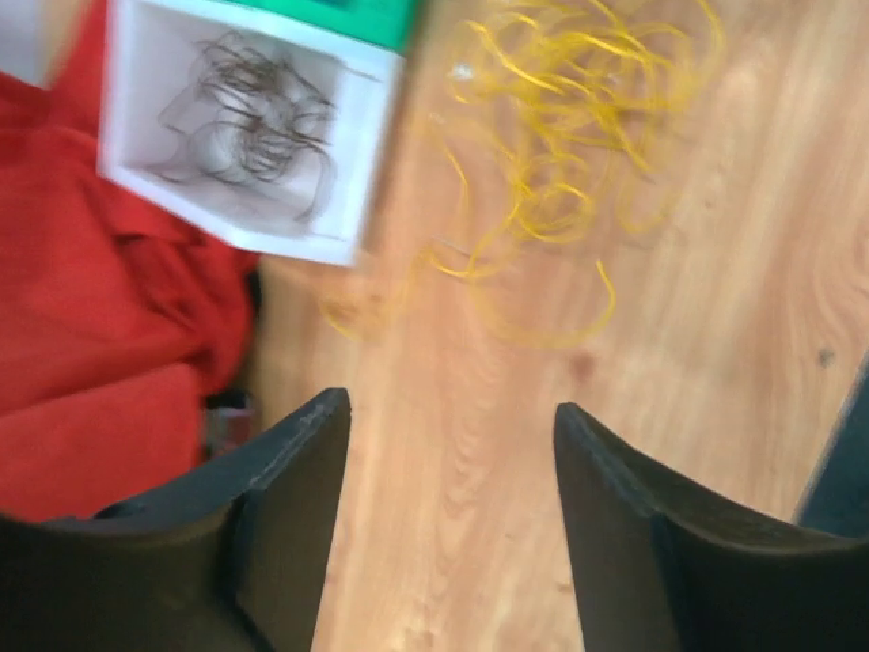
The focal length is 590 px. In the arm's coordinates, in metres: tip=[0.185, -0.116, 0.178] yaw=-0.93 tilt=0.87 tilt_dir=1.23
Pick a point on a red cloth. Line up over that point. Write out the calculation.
Red cloth: at (60, 311)
Spot straight below the gripper: (642, 320)
Error right in the image ≈ -0.313 m
Error up in the image ≈ -0.012 m
Image right, in the arm's axes = (cos(yaw), sin(yaw)) = (cos(-0.93), sin(-0.93)) = (0.598, -0.802)
Image up, in the arm's axes = (-sin(yaw), cos(yaw)) = (0.802, 0.598)
Move = error right · image right + error up · image up = -0.313 · (0.598, -0.802) + (-0.012) · (0.802, 0.598) = (-0.197, 0.244) m
Target = tip + move = (0.185, -0.116) + (-0.197, 0.244) = (-0.012, 0.128) m
Distance to move = √((-0.197)² + 0.244²) = 0.314 m
Lined up to begin with (within 0.02 m)? 0.314 ≥ 0.02, so no
